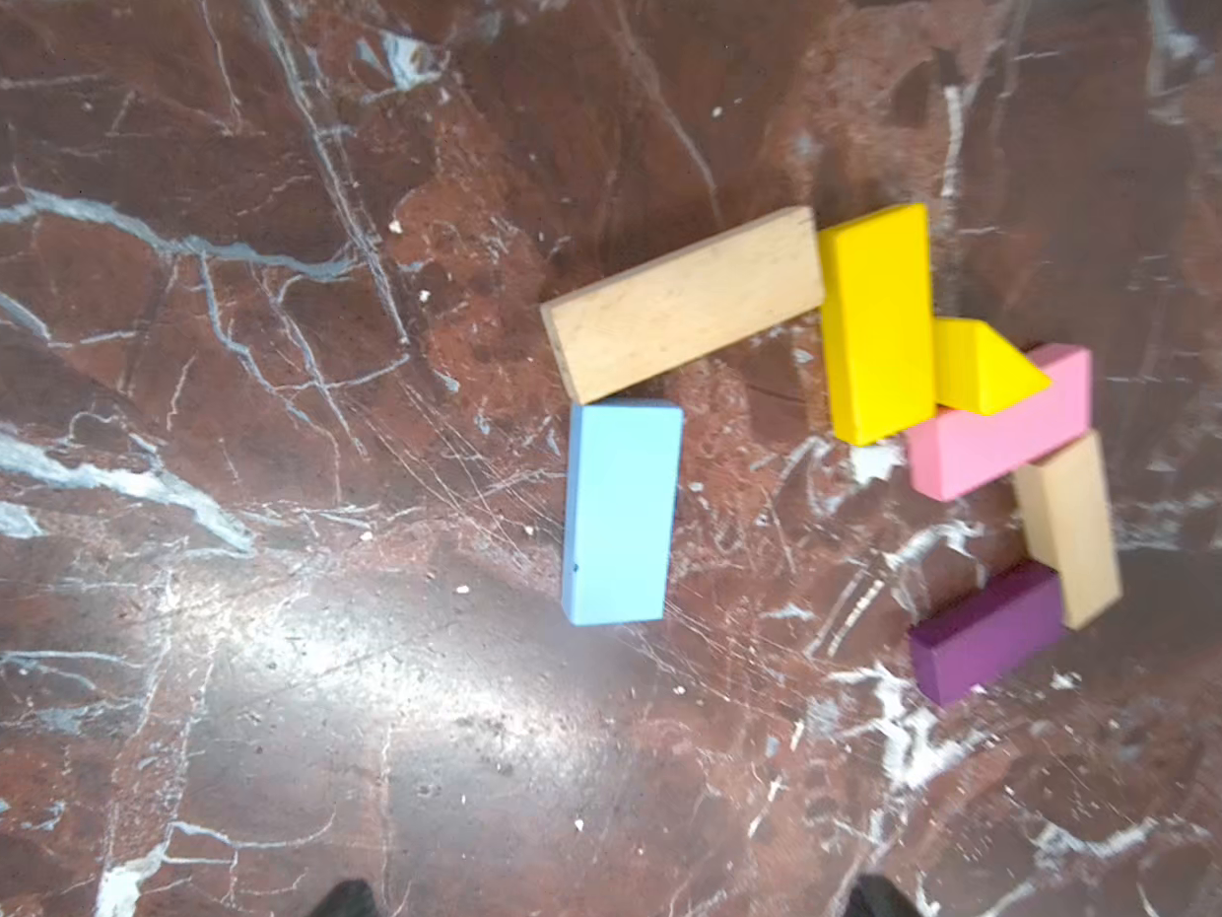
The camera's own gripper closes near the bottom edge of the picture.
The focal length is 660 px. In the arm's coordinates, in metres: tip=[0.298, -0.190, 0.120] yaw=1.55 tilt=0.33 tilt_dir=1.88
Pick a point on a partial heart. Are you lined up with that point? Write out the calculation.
Partial heart: at (878, 327)
Spot straight below the gripper: (492, 577)
Gap right in the image ~ 0.115 m
Gap up in the image ~ 0.066 m
Image right, in the arm's axes = (cos(yaw), sin(yaw)) = (cos(1.55), sin(1.55)) = (0.021, 1.000)
Image up, in the arm's axes = (-sin(yaw), cos(yaw)) = (-1.000, 0.021)
Move = gap right * image right + gap up * image up = 0.115 * (0.021, 1.000) + 0.066 * (-1.000, 0.021) = (-0.064, 0.116) m
Target = tip + move = (0.298, -0.190) + (-0.064, 0.116) = (0.234, -0.074) m
Length of the move = sqrt((-0.064)**2 + 0.116**2) = 0.132 m
Lined up (within 0.02 m)? 0.132 >= 0.02, so no
